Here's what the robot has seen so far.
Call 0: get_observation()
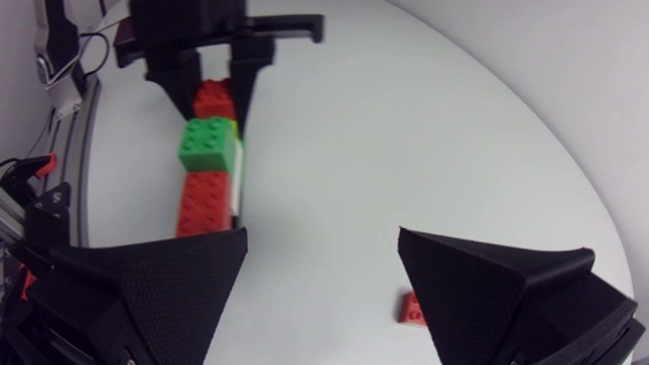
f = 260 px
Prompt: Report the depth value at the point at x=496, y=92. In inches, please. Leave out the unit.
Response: 19.1

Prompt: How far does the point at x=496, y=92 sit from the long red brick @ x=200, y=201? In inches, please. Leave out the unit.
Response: 24.3

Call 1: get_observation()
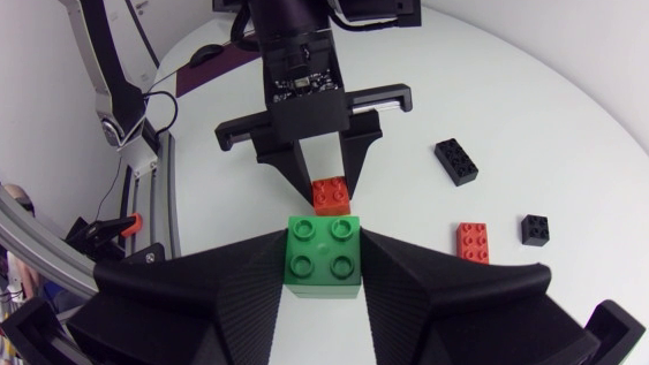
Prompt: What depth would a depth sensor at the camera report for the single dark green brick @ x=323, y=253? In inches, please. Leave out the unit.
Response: 4.3

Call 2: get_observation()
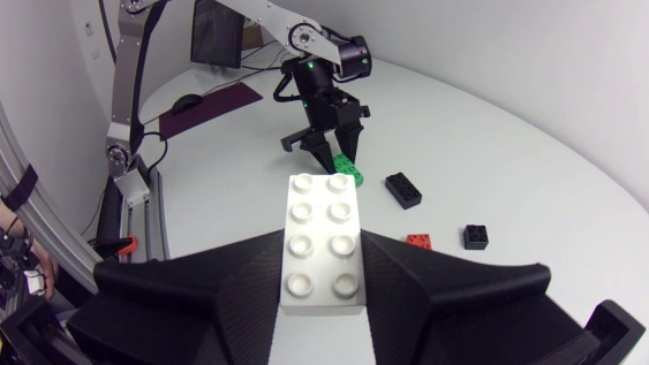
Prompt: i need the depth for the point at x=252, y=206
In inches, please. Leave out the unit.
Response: 17.0

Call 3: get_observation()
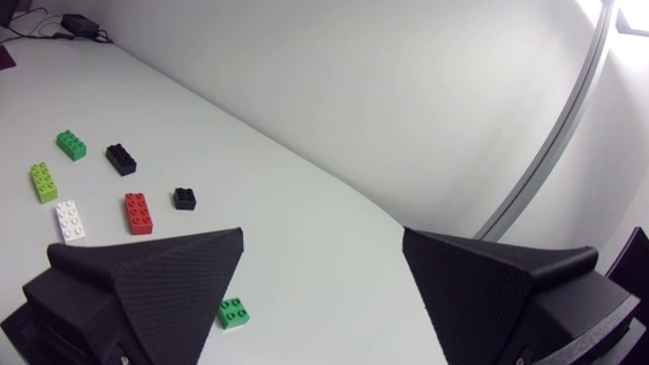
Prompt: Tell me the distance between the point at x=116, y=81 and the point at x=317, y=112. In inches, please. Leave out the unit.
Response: 24.7

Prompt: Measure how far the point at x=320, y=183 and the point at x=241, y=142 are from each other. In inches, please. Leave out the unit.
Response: 9.9

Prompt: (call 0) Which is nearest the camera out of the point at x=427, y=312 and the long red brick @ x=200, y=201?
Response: point at x=427, y=312

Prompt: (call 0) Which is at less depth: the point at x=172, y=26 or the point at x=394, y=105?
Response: point at x=172, y=26

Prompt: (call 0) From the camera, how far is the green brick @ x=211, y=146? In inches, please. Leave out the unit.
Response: 6.0

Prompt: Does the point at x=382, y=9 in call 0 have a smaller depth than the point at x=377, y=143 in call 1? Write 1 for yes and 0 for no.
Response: 0

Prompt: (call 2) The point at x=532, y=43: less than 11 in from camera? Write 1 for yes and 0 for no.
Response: 0

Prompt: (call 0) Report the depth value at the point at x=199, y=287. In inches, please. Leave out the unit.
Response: 2.8

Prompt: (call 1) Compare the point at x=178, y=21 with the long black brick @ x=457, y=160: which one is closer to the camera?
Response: long black brick @ x=457, y=160

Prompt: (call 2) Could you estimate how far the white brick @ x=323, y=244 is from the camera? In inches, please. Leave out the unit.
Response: 4.3

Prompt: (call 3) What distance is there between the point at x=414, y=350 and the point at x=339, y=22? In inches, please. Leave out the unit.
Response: 32.4

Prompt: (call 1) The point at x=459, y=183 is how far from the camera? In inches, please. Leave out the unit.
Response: 11.7

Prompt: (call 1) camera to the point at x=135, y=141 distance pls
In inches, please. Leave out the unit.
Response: 13.5

